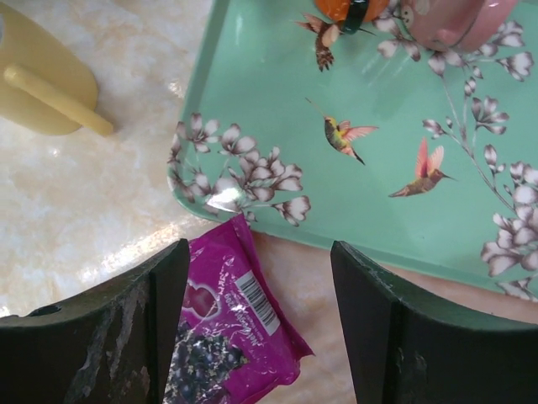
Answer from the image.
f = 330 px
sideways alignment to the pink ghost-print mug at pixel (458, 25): Right by 16.6 cm.
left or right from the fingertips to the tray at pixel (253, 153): Left.
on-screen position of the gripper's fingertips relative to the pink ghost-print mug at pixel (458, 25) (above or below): Below.
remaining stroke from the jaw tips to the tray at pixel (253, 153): 15.8 cm.
